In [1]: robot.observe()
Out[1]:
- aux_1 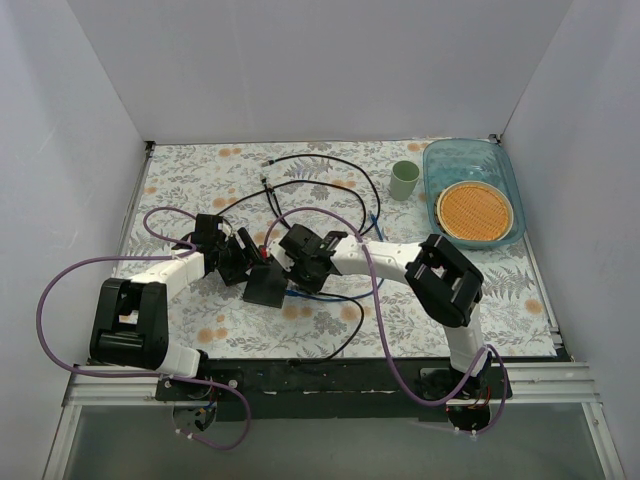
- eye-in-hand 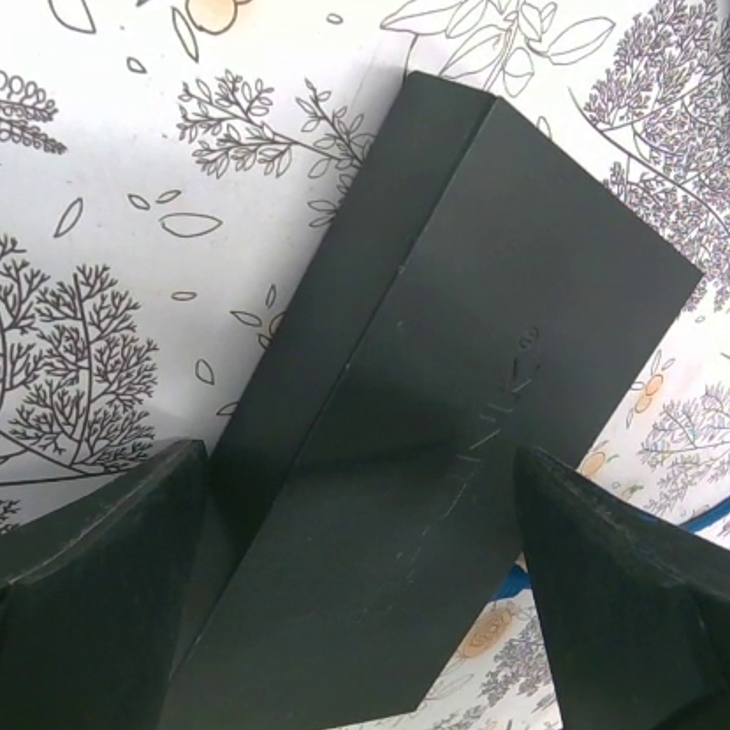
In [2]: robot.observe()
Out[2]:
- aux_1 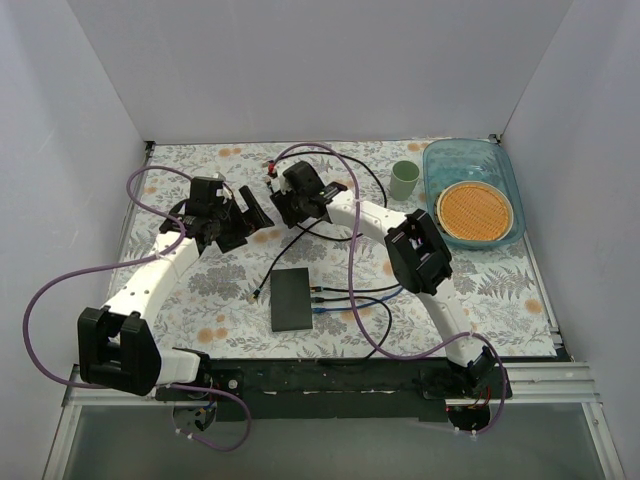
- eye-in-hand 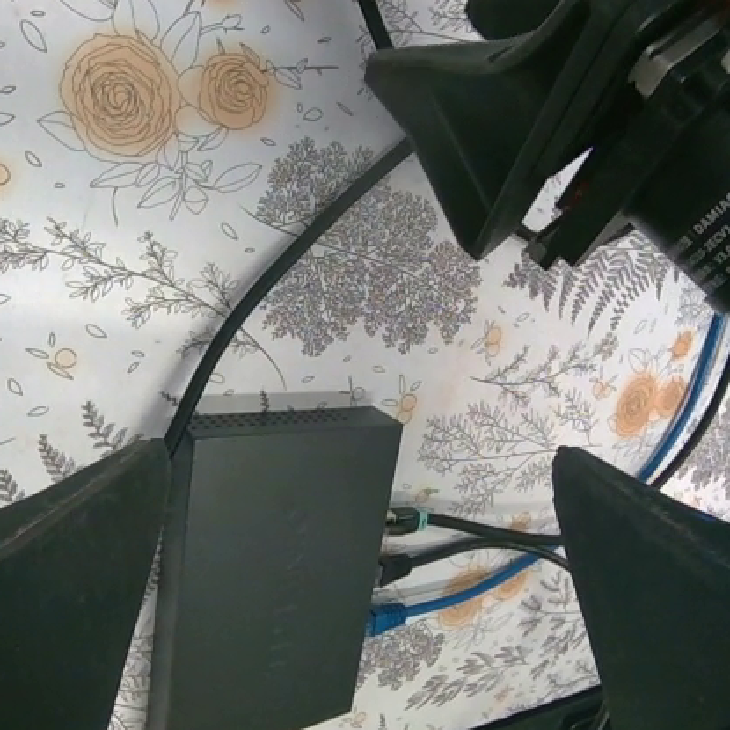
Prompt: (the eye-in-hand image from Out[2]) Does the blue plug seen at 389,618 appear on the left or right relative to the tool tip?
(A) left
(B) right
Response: (B) right

